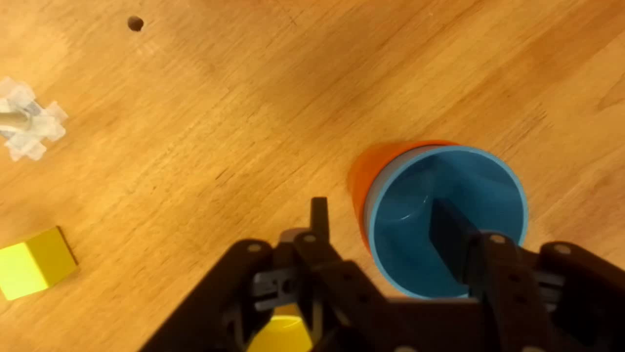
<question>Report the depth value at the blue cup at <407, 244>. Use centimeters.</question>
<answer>22.6 centimeters.</answer>
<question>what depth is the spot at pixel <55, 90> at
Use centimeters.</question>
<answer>23.5 centimeters.</answer>
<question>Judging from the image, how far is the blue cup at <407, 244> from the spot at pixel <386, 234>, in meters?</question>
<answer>0.017 meters.</answer>
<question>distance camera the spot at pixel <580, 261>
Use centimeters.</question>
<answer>11.0 centimeters.</answer>
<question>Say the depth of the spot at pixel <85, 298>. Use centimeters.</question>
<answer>26.8 centimeters.</answer>
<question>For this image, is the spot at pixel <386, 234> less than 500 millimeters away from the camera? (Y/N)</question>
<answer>Y.</answer>
